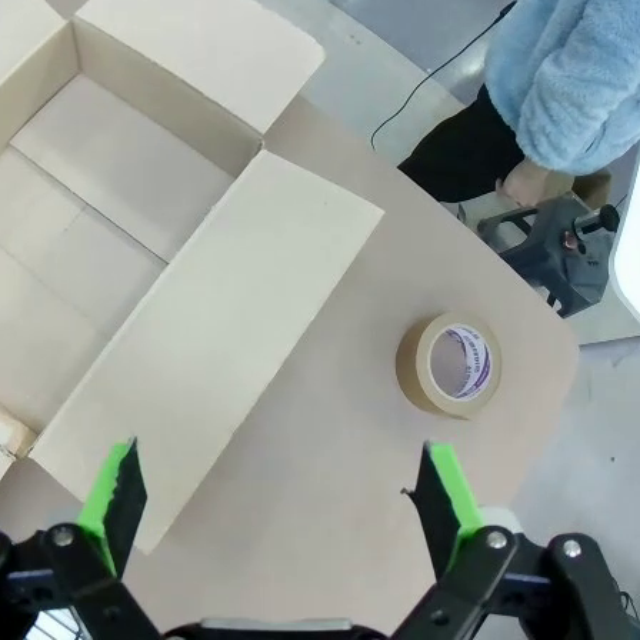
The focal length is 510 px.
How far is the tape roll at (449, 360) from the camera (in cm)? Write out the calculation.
Physical size ~ 10.8 cm
Opposite edges: (448, 313), (448, 415)
Size in pixels = 415 - 313 = 102 px
Distance = focal length * physical size / size in pixels = 510 * 10.8 / 102 = 54.0 cm
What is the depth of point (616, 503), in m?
1.613
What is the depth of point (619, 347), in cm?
87.0
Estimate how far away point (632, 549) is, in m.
1.609
